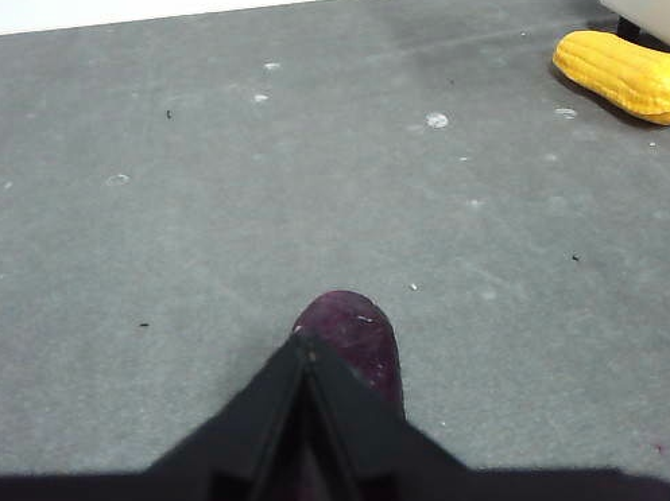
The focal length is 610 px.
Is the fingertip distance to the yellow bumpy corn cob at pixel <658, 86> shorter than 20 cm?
No
